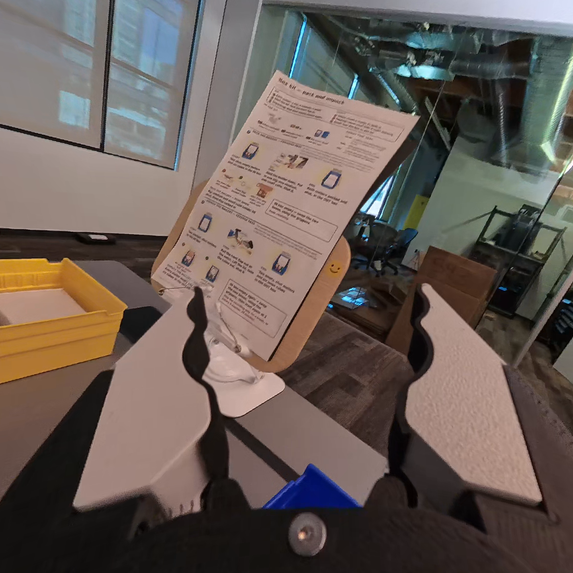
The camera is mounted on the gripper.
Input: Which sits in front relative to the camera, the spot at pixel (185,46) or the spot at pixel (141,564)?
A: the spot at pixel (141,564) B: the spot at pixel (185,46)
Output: A
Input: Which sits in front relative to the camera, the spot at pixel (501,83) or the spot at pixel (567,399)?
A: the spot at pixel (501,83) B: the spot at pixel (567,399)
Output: B
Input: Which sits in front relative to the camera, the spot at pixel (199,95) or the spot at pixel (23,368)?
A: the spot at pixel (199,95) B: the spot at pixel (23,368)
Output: B
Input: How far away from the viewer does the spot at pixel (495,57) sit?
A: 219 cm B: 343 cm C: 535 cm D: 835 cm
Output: B
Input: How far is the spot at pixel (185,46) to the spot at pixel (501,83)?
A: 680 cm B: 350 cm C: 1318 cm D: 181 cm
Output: B
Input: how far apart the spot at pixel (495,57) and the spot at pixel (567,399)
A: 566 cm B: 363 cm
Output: B
